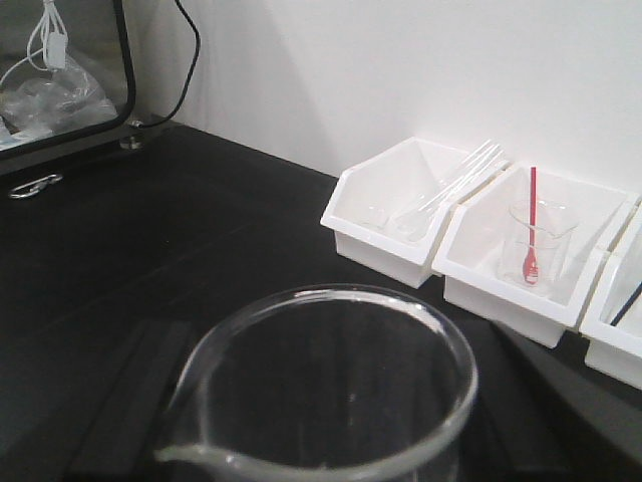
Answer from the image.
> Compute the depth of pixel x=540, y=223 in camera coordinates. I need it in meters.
Approximately 0.667 m.
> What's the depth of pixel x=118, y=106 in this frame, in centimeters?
Around 96.4 cm.
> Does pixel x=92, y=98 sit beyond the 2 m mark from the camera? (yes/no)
no
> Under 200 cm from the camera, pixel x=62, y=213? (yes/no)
yes
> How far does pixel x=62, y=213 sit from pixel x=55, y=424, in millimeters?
Close to 789 mm.
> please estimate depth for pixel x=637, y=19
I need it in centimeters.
Maybe 55.5 cm.
